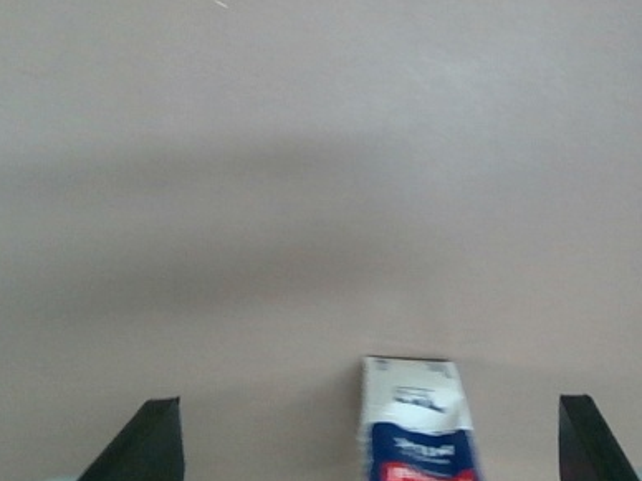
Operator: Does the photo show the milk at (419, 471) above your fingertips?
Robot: No.
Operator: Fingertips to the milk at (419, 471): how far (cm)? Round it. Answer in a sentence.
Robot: The distance separating the milk at (419, 471) from the fingertips is 25 cm.
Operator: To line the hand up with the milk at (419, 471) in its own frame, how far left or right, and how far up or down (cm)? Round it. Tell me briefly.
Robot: Move 2 cm to the right and 15 cm down.
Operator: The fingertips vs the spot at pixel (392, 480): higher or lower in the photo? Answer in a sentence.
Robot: In the photo, the fingertips appear higher than the spot at pixel (392, 480).
